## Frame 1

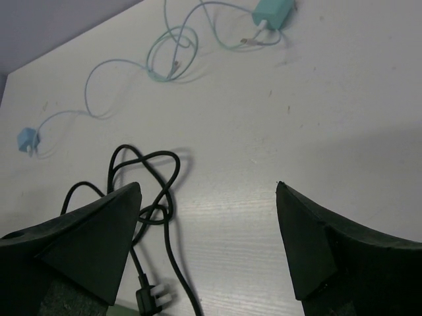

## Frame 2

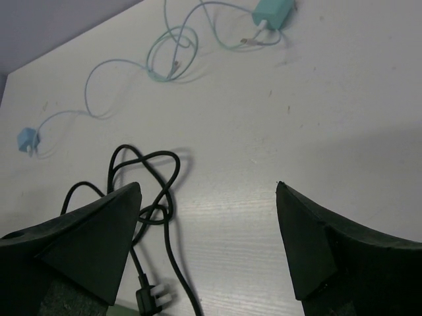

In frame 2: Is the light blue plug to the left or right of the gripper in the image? Right.
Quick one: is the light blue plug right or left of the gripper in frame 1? Right.
